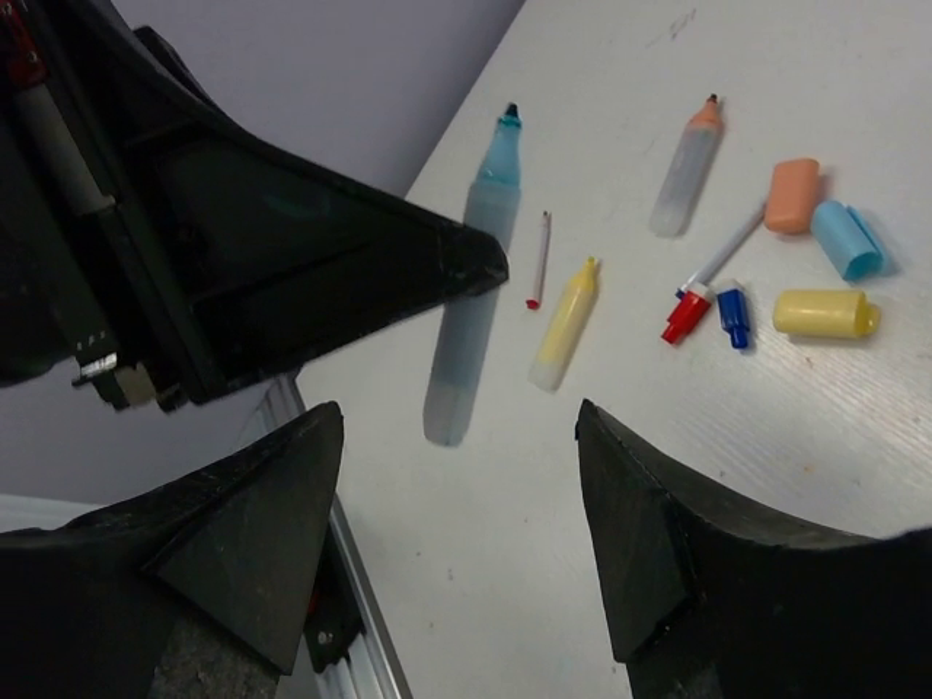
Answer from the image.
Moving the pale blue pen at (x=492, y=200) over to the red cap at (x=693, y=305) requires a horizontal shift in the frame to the right.
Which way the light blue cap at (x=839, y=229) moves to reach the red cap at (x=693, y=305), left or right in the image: left.
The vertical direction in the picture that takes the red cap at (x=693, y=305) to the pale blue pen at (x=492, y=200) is up.
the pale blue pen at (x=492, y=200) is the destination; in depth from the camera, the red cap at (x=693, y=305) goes closer
